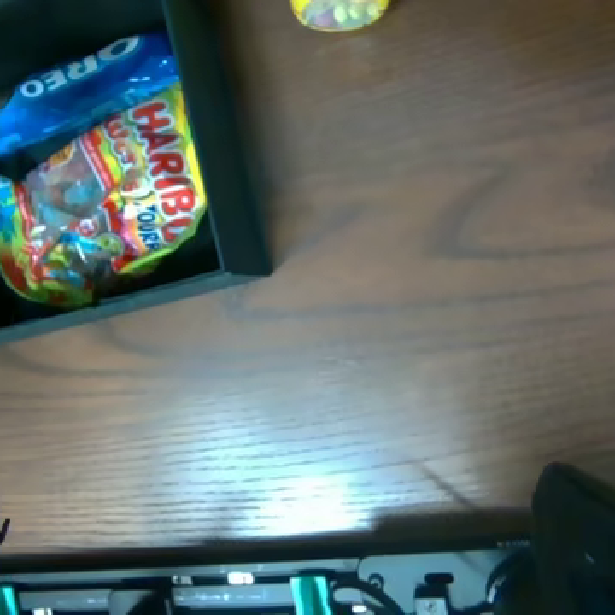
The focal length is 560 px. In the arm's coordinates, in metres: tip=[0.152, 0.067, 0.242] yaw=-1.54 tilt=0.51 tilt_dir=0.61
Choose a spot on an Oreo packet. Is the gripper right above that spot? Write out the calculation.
Oreo packet: pixel (65, 86)
Going straight down, the gripper lands at: (380, 358)
Error right in the image ≈ -0.193 m
Error up in the image ≈ 0.169 m
Image right, in the arm's axes = (cos(yaw), sin(yaw)) = (cos(-1.54), sin(-1.54)) = (0.031, -1.000)
Image up, in the arm's axes = (-sin(yaw), cos(yaw)) = (1.000, 0.031)
Move = error right * image right + error up * image up = -0.193 * (0.031, -1.000) + 0.169 * (1.000, 0.031) = (0.163, 0.198) m
New position = tip + move = (0.152, 0.067) + (0.163, 0.198) = (0.315, 0.265) m
Distance to move = sqrt(0.163^2 + 0.198^2) = 0.256 m
Lined up (within 0.02 m)? 0.256 >= 0.02, so no
